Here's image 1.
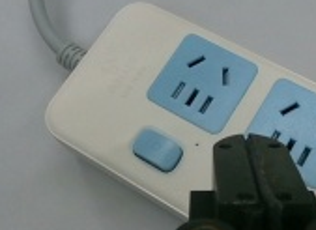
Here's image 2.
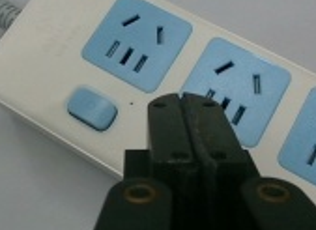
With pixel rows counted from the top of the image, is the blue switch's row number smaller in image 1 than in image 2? no
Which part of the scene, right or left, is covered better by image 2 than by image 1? right
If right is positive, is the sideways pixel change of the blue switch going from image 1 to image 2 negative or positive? negative
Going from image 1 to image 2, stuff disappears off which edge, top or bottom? top
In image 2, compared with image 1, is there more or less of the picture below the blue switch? more
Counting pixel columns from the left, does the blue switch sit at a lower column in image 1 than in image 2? no
